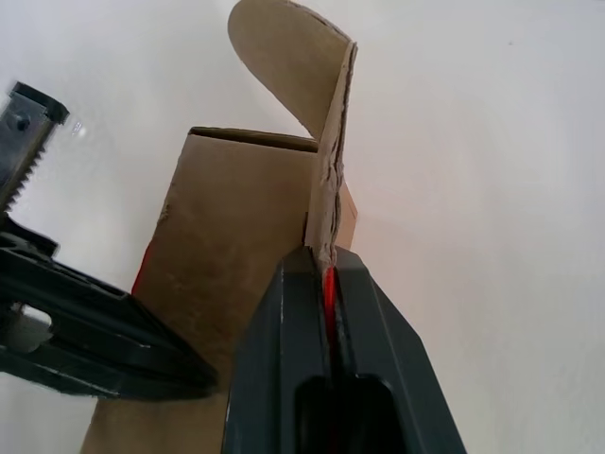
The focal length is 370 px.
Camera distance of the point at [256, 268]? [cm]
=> 11.8
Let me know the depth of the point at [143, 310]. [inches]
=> 4.5
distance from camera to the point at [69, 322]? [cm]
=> 10.5
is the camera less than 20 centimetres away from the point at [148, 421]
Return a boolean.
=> true
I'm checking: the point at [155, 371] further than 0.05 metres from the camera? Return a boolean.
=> true
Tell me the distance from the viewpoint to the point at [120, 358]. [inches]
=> 4.2
